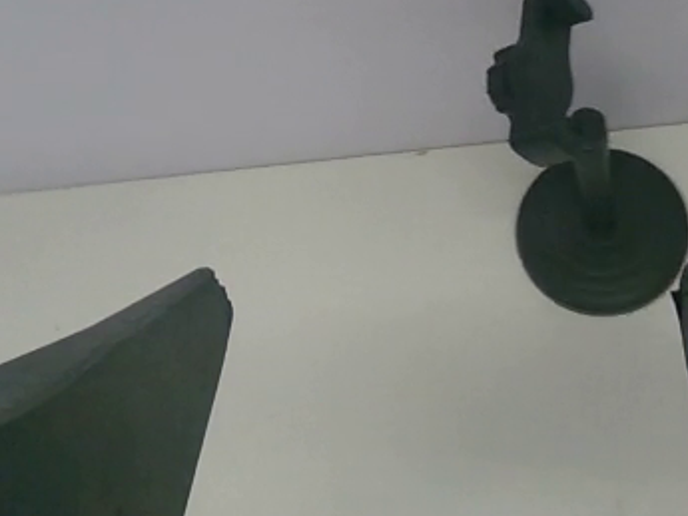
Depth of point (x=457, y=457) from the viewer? 48.0 cm.
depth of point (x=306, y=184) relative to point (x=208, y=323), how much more 43.6 cm.
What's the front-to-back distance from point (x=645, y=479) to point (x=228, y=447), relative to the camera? 9.8 cm.
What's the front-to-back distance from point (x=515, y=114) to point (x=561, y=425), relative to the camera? 14.3 cm.
